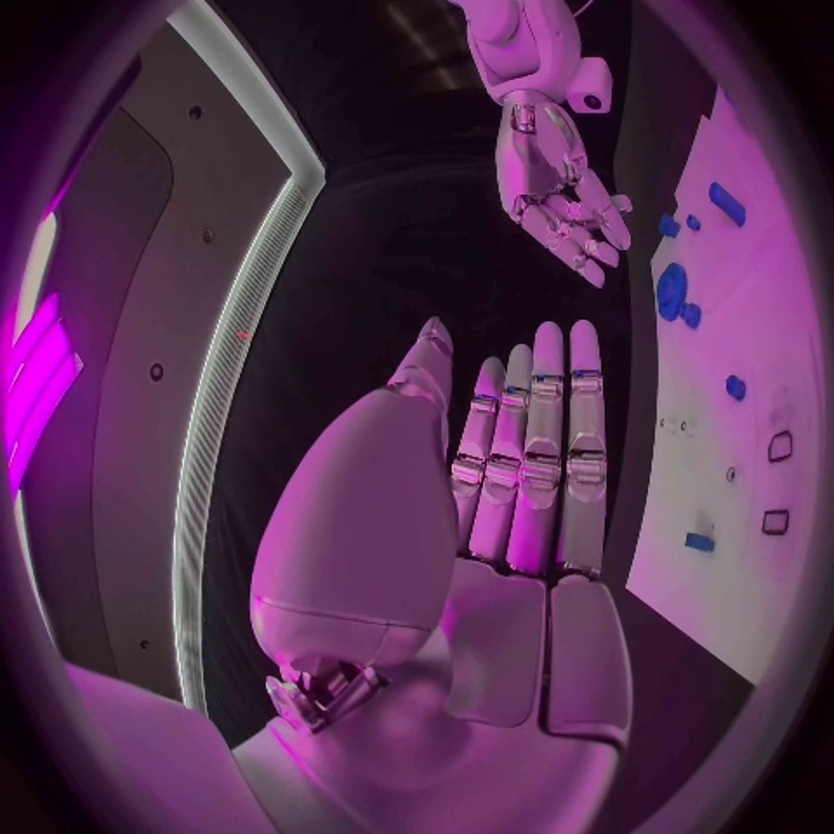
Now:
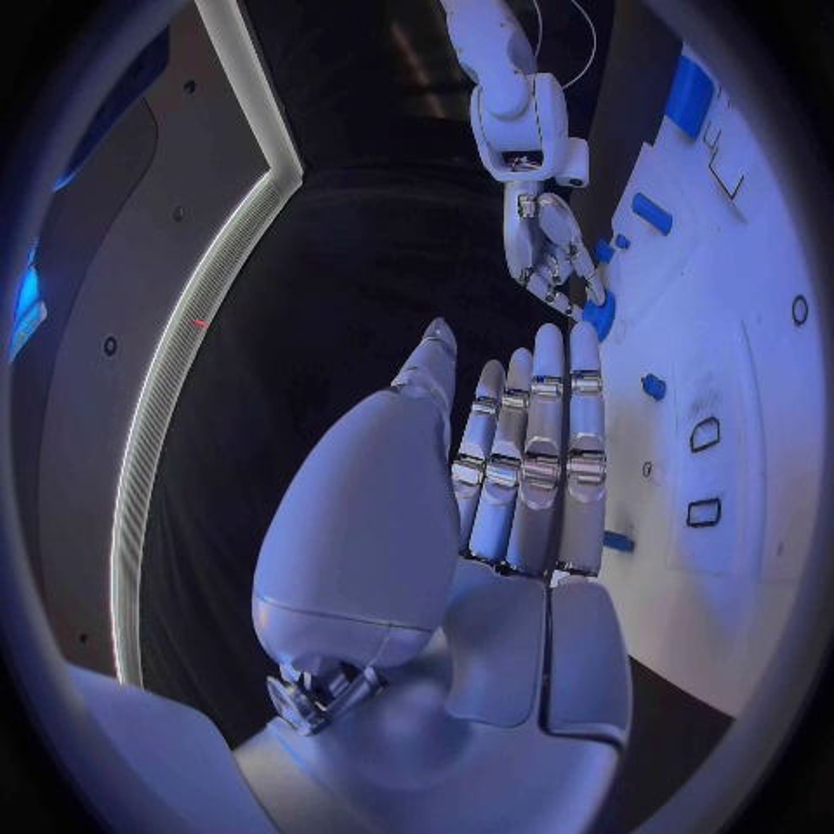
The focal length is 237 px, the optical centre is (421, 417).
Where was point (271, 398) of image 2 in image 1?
[322, 401]
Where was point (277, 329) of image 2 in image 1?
[321, 331]
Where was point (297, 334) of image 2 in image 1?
[343, 333]
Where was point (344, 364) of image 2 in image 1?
[395, 358]
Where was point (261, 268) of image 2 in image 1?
[297, 272]
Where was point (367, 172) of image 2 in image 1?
[392, 158]
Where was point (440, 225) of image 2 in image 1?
[477, 201]
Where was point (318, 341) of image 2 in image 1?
[365, 338]
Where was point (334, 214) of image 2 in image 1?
[364, 206]
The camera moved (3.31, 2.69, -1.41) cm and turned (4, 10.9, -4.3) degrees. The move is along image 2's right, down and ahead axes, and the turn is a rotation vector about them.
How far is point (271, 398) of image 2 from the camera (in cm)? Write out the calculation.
In image 1: (322, 401)
Lens distortion: too large to triangulate
Depth by eye ≈ 70.7 cm
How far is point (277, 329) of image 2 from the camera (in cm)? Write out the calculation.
In image 1: (321, 331)
Lens distortion: too large to triangulate
Depth by eye ≈ 78.3 cm
